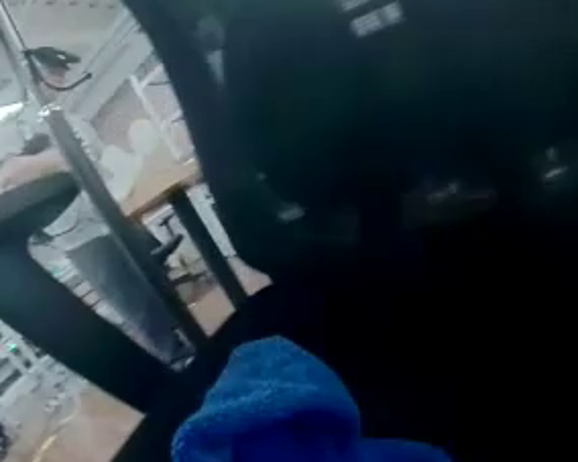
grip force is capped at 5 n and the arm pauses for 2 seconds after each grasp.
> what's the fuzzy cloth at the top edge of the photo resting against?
it's at the bottom edge, not the top
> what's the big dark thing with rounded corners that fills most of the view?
it looks like the backrest of a chair.
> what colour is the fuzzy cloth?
bright blue
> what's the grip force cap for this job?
5 n
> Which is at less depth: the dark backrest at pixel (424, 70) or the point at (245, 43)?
In the depth comparison of the dark backrest at pixel (424, 70) and the point at (245, 43), the closer one is the dark backrest at pixel (424, 70).
